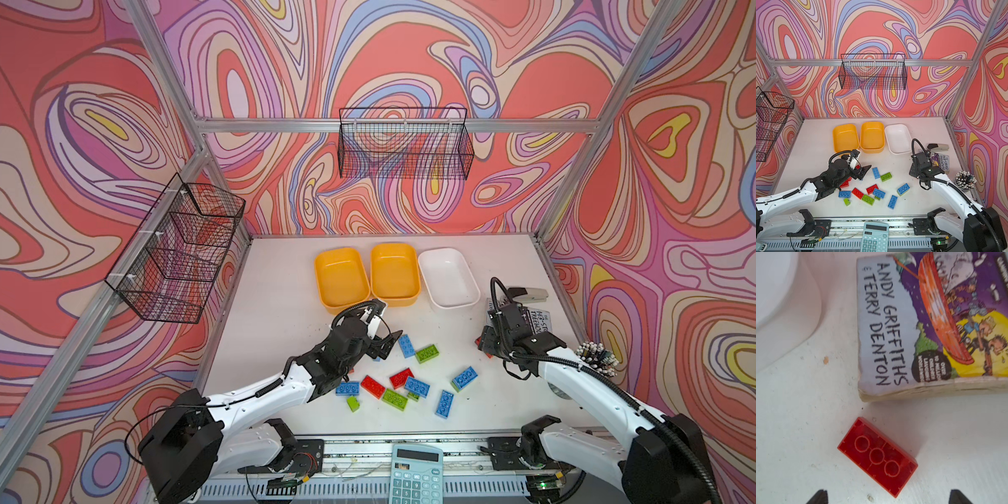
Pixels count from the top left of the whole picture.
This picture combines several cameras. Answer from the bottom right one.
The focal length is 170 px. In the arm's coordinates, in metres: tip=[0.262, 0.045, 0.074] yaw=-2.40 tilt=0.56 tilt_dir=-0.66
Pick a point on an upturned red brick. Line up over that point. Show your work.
Upturned red brick: pixel (877, 456)
Where the gripper would land: (891, 469)
Gap right in the image ~ -0.011 m
Gap up in the image ~ 0.010 m
Image right, in the arm's axes = (cos(yaw), sin(yaw)) = (cos(-2.40), sin(-2.40)) = (-0.737, -0.675)
Image up, in the arm's axes = (-sin(yaw), cos(yaw)) = (0.675, -0.737)
Move = gap right * image right + gap up * image up = -0.011 * (-0.737, -0.675) + 0.010 * (0.675, -0.737) = (0.015, 0.000) m
Goal = tip + move = (0.262, 0.045) + (0.015, 0.000) = (0.277, 0.045) m
Distance to move = sqrt(0.015**2 + 0.000**2) = 0.015 m
Already lined up (within 0.02 m)? 0.015 < 0.02, so yes
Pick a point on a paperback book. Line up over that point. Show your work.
Paperback book: pixel (981, 317)
Where the gripper would land: (891, 469)
Gap right in the image ~ 0.075 m
Gap up in the image ~ 0.119 m
Image right, in the arm's axes = (cos(yaw), sin(yaw)) = (cos(-2.40), sin(-2.40)) = (-0.737, -0.675)
Image up, in the arm's axes = (-sin(yaw), cos(yaw)) = (0.675, -0.737)
Move = gap right * image right + gap up * image up = 0.075 * (-0.737, -0.675) + 0.119 * (0.675, -0.737) = (0.025, -0.138) m
Goal = tip + move = (0.262, 0.045) + (0.025, -0.138) = (0.287, -0.093) m
Distance to move = sqrt(0.025**2 + (-0.138)**2) = 0.140 m
Already lined up (within 0.02 m)? 0.140 >= 0.02, so no
